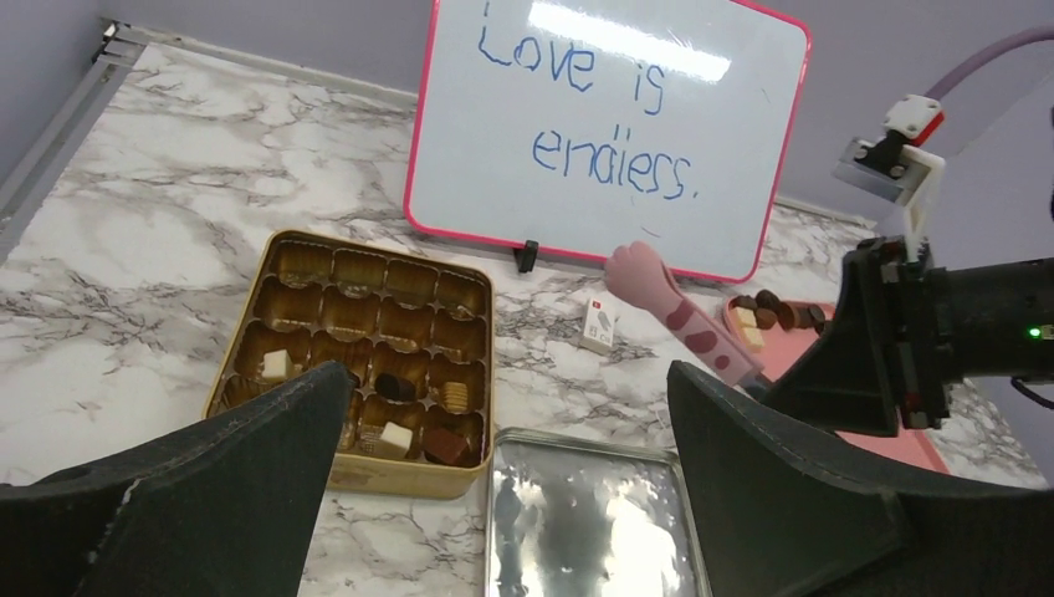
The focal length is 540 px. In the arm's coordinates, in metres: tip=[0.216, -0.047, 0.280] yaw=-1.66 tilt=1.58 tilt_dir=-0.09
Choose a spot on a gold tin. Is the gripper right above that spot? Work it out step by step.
Gold tin: pixel (385, 311)
Where the gripper would land: (373, 594)
Gap right in the picture ≈ -0.029 m, after correcting for the viewing angle (in raw pixels, the point is right of the landing spot)
Gap up in the picture ≈ 0.194 m
Picture right, in the arm's axes = (cos(yaw), sin(yaw)) = (cos(-1.66), sin(-1.66)) = (-0.089, -0.996)
Picture up, in the arm's axes = (-sin(yaw), cos(yaw)) = (0.996, -0.089)
Move = gap right · picture right + gap up · picture up = -0.029 · (-0.089, -0.996) + 0.194 · (0.996, -0.089) = (0.196, 0.012) m
New position = tip + move = (0.216, -0.047) + (0.196, 0.012) = (0.412, -0.035) m
Distance to move = √(0.196² + 0.012²) = 0.196 m
Lined up (within 0.02 m)? 0.196 ≥ 0.02, so no
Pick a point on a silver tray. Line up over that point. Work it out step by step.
Silver tray: pixel (591, 527)
Where the gripper would land: (373, 594)
Gap right in the picture ≈ 0.157 m
Gap up in the picture ≈ 0.058 m
Picture right, in the arm's axes = (cos(yaw), sin(yaw)) = (cos(-1.66), sin(-1.66)) = (-0.089, -0.996)
Picture up, in the arm's axes = (-sin(yaw), cos(yaw)) = (0.996, -0.089)
Move = gap right · picture right + gap up · picture up = 0.157 · (-0.089, -0.996) + 0.058 · (0.996, -0.089) = (0.044, -0.162) m
New position = tip + move = (0.216, -0.047) + (0.044, -0.162) = (0.260, -0.209) m
Distance to move = √(0.044² + (-0.162)²) = 0.168 m
Already lined up (within 0.02 m)? 0.168 ≥ 0.02, so no
